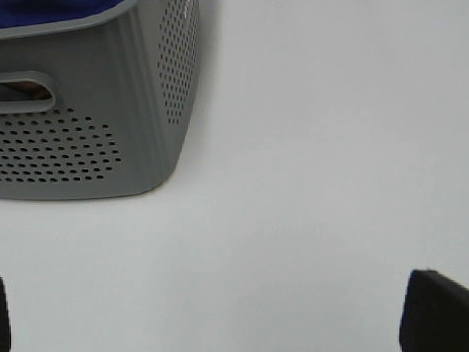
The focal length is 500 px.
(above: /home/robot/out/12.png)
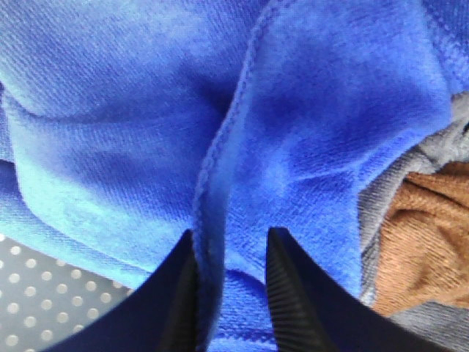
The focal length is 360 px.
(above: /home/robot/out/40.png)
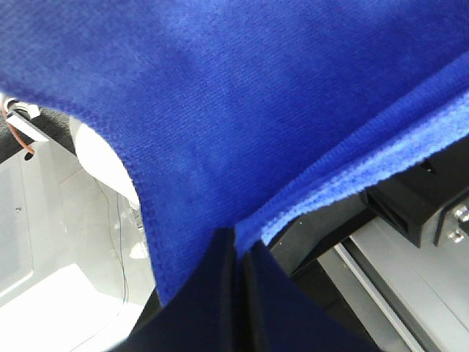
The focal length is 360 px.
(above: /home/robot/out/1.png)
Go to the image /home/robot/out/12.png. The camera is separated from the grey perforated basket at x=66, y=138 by 388 millimeters.
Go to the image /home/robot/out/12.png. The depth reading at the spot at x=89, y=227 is 443 millimeters.
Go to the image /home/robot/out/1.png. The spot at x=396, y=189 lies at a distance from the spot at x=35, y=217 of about 726 millimeters.
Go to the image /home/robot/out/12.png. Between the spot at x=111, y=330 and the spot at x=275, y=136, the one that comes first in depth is the spot at x=111, y=330.
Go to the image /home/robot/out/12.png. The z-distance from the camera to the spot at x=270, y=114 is 523 millimeters.
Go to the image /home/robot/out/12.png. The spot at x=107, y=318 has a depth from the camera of 386 millimeters.
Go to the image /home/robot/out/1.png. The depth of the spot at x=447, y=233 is 221 millimeters.
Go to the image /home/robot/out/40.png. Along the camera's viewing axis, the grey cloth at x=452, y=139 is 141 millimeters out.
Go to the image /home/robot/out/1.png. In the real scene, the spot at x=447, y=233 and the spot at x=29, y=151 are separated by 888 millimeters, point to point.
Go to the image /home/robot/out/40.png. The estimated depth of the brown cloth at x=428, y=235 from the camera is 145 millimeters.
